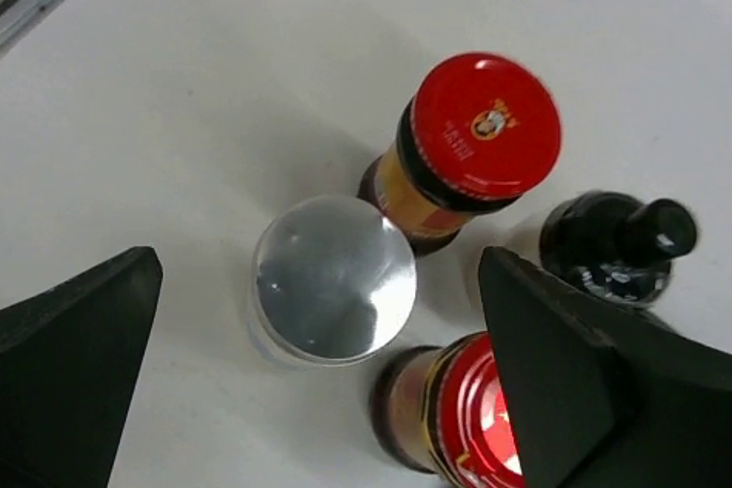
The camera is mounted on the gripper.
Camera view: the red-capped jar at 475,143 left or right of the gripper? -> right
Tell me the sideways distance I'd have to cover to line up with the black-capped bottle at 612,244. -> 4.9 inches to the right
find the forward offset of the red-capped jar at 475,143 from the fingertips along the gripper's pointing direction -> ~3.5 inches
